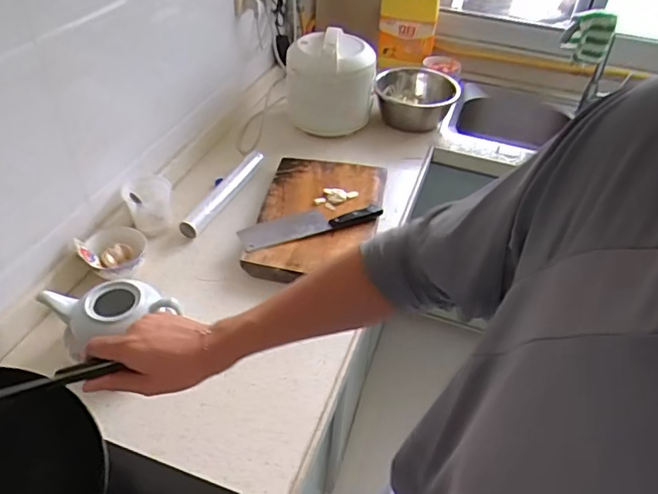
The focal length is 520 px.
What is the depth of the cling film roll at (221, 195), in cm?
118.5
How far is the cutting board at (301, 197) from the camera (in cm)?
113.4
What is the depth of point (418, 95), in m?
1.417
